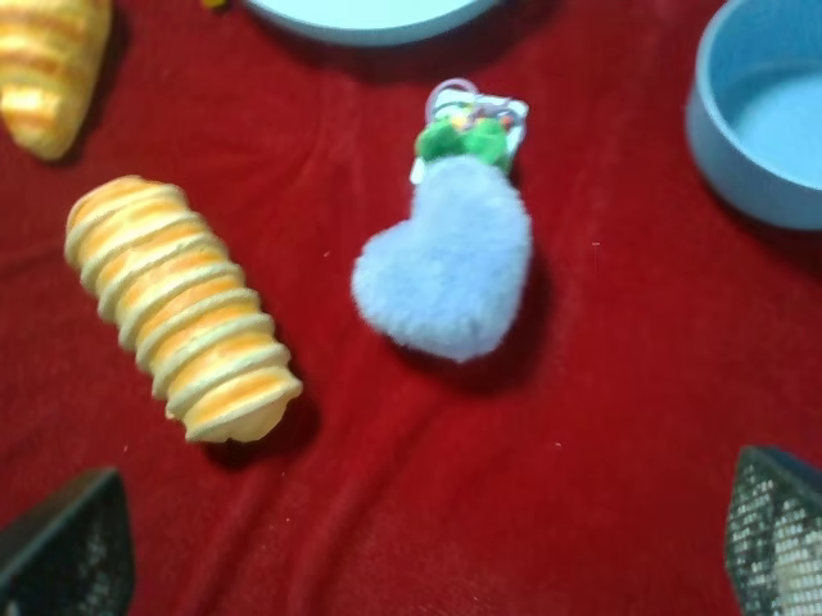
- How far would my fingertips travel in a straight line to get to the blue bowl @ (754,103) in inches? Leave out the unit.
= 14.0
